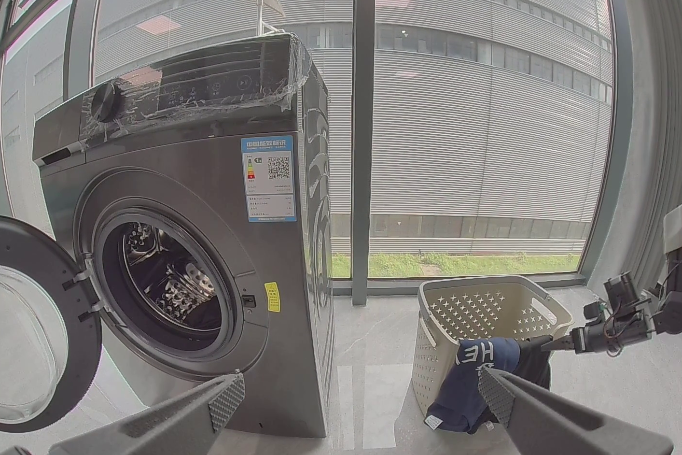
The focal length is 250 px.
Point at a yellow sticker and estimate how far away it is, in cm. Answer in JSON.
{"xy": [271, 288], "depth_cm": 36.1}
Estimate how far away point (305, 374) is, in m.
0.445
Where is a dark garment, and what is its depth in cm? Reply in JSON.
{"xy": [461, 409], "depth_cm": 45.3}
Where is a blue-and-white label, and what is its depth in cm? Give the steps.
Position in the image: (268, 164)
Edges: (266, 136), (271, 221)
Apparent size = sqrt((271 - 266)**2 + (221 - 136)**2) = 85 px
Physical size ~ 10.7 cm
Distance = focal length * physical size / apparent size = 250 * 10.7 / 85 = 31.5 cm
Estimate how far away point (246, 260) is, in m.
0.347
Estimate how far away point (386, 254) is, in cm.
122.0
